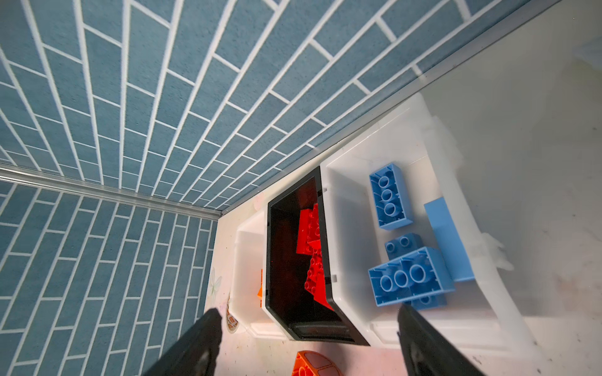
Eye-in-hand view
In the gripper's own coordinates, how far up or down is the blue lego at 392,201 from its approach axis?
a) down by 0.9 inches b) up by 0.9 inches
a
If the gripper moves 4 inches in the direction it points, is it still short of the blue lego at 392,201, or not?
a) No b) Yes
b
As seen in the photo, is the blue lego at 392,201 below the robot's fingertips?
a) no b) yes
a
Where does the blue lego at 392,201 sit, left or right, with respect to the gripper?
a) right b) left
a
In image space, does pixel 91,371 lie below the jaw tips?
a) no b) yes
b
